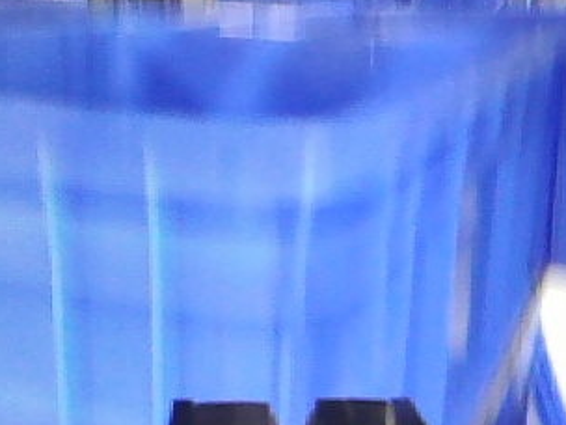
real distance the point at (x=559, y=233) to the point at (x=216, y=164) (cm): 48.0
the point at (x=550, y=77) camera range (cm): 51.7
the point at (x=499, y=222) distance from the point at (x=185, y=94) (cm): 29.6
